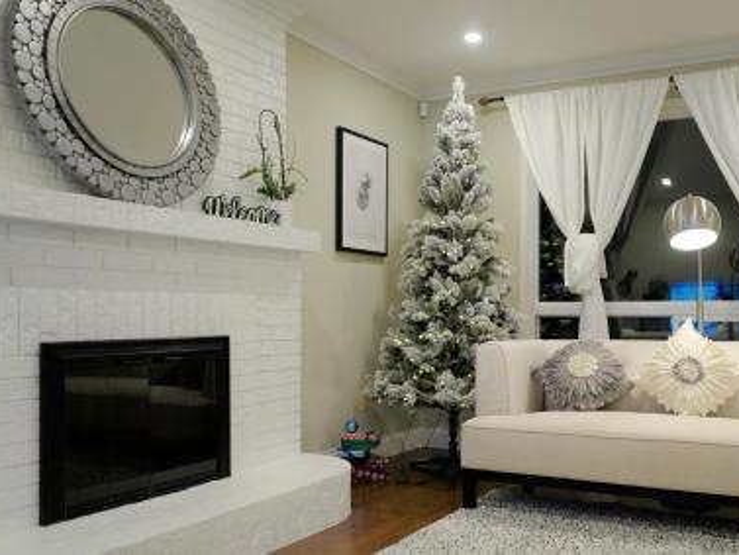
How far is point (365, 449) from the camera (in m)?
4.11
